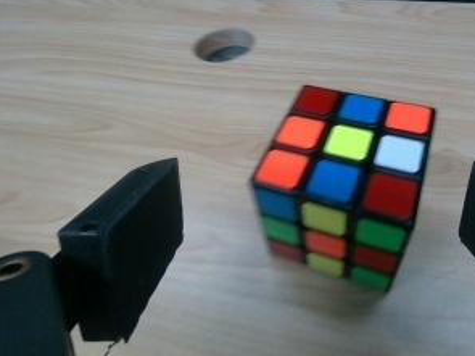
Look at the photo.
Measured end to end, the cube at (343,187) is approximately 3 inches.
